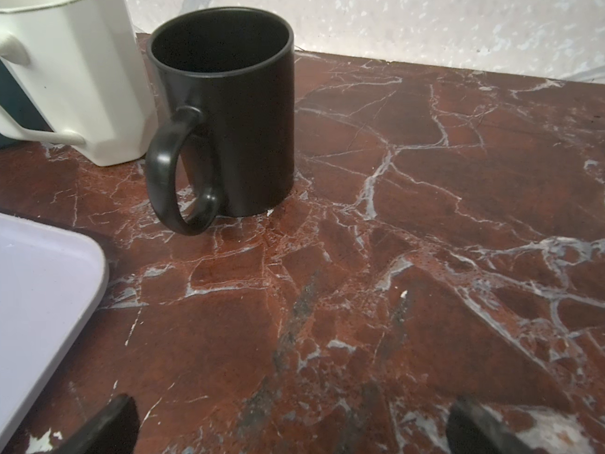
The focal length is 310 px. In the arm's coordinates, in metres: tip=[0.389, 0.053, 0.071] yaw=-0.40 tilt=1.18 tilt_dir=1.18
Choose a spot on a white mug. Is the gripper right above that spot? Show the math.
White mug: at (49, 11)
Where the gripper would land: (286, 446)
Gap right in the image ≈ -0.123 m
Gap up in the image ≈ 0.168 m
Image right, in the arm's axes = (cos(yaw), sin(yaw)) = (cos(-0.40), sin(-0.40)) = (0.921, -0.389)
Image up, in the arm's axes = (-sin(yaw), cos(yaw)) = (0.389, 0.921)
Move = gap right * image right + gap up * image up = -0.123 * (0.921, -0.389) + 0.168 * (0.389, 0.921) = (-0.048, 0.203) m
Target = tip + move = (0.389, 0.053) + (-0.048, 0.203) = (0.341, 0.256) m
Length of the move = sqrt((-0.048)^2 + 0.203^2) = 0.209 m
Lined up (within 0.02 m)? 0.209 >= 0.02, so no
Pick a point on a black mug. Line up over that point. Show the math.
Black mug: at (220, 54)
Where the gripper would land: (286, 446)
Gap right in the image ≈ -0.042 m
Gap up in the image ≈ 0.195 m
Image right, in the arm's axes = (cos(yaw), sin(yaw)) = (cos(-0.40), sin(-0.40)) = (0.921, -0.389)
Image up, in the arm's axes = (-sin(yaw), cos(yaw)) = (0.389, 0.921)
Move = gap right * image right + gap up * image up = -0.042 * (0.921, -0.389) + 0.195 * (0.389, 0.921) = (0.037, 0.196) m
Target = tip + move = (0.389, 0.053) + (0.037, 0.196) = (0.426, 0.249) m
Length of the move = sqrt(0.037^2 + 0.196^2) = 0.199 m
Already lined up (within 0.02 m)? 0.199 >= 0.02, so no
